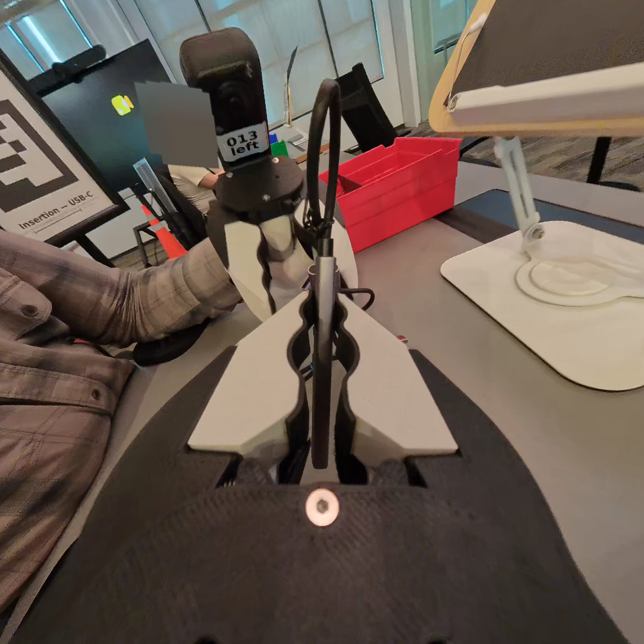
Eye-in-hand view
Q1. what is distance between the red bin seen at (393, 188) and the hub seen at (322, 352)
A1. around 38.5 cm

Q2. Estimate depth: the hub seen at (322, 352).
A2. around 12.5 cm

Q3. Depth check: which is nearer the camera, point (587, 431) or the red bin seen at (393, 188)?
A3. point (587, 431)

